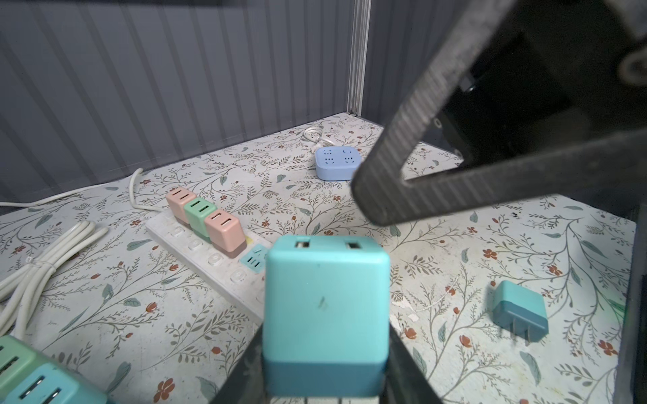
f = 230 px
Please identify which of the plug at (325, 307) and the point at (296, 29) is nearest the camera. -> Going with the plug at (325, 307).
I'd like the distance from the camera to the point at (61, 321). Use centimeters. -> The depth is 25.6cm.
What distance is there between the plug at (325, 307) and the point at (452, 272) (centimeters)? -> The distance is about 30.1cm.
Report the depth value at the point at (165, 346). Use centimeters. -> Estimated at 23.7cm.
What is the distance between the camera and the point at (452, 272) (centimeters)? -> About 30.8cm.
